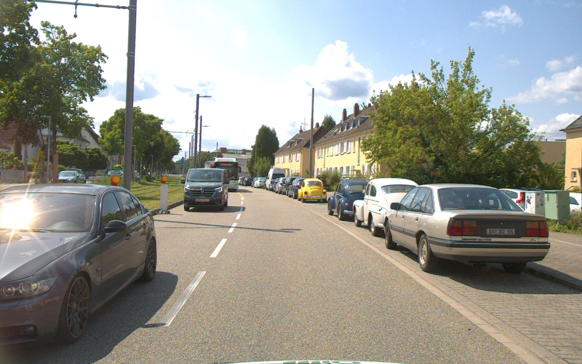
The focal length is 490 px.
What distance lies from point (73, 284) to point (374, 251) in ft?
23.1

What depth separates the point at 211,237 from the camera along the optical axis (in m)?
13.0

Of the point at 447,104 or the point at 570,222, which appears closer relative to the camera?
the point at 570,222

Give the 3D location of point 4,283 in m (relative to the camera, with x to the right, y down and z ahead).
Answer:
(-2.59, 0.88, 4.35)

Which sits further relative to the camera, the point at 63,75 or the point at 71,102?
the point at 71,102

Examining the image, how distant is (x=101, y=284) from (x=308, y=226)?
1106 cm

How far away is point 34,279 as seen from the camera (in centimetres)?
444

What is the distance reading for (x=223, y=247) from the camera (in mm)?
10902

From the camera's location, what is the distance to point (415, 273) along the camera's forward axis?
817cm

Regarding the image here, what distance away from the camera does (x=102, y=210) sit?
650 cm

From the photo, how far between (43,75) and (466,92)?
28050 millimetres

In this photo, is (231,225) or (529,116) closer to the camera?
(231,225)

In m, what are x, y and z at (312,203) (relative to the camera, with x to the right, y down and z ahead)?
(0.95, 1.39, 28.59)

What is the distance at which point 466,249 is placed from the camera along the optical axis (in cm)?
722

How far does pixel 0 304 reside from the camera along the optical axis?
4.21 m

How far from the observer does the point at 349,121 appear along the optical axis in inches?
2381

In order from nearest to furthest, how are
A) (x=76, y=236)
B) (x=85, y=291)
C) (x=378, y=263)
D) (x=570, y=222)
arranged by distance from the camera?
(x=85, y=291) → (x=76, y=236) → (x=378, y=263) → (x=570, y=222)

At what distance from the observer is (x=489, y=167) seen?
116 ft

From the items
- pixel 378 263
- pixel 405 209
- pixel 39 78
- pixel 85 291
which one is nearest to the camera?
pixel 85 291

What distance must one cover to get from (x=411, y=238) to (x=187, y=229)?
308 inches

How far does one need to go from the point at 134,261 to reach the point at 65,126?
1453 inches

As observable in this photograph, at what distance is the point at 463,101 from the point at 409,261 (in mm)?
26632

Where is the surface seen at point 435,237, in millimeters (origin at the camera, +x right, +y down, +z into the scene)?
(2211, 881, 7769)
